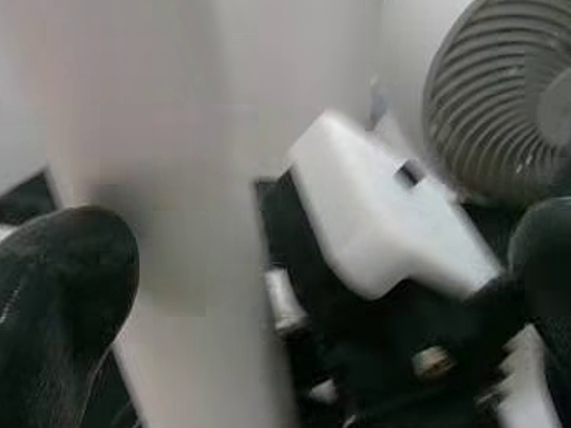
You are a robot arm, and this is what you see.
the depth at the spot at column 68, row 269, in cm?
7.6 centimetres.

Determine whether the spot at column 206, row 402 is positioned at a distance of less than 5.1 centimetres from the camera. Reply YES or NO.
NO

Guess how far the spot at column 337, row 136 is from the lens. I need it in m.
Around 0.132 metres.

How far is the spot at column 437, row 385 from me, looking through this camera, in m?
I'd say 0.129 metres.

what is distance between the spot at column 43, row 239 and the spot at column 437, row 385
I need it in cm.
Looks like 8.1 centimetres.

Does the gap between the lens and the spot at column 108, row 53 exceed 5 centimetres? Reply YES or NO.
YES

